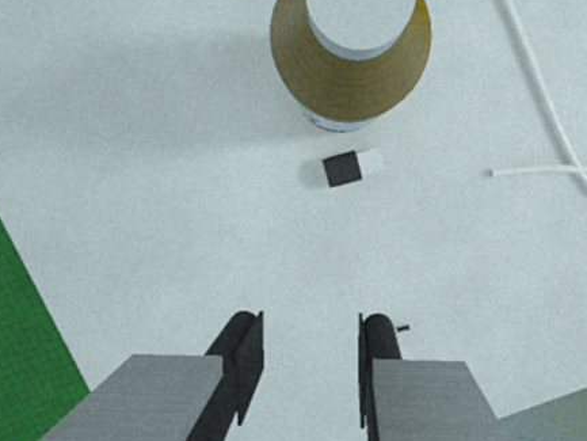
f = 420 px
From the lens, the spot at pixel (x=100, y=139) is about 10.8 inches away.
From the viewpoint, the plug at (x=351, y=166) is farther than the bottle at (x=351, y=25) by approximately 5.4 inches.
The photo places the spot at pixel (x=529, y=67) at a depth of 9.5 inches.
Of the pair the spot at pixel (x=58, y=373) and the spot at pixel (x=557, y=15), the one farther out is the spot at pixel (x=58, y=373).
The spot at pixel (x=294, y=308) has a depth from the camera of 11.1 inches.
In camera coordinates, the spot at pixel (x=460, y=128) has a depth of 10.0 inches.
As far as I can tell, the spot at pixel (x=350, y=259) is 10.8 inches from the camera.
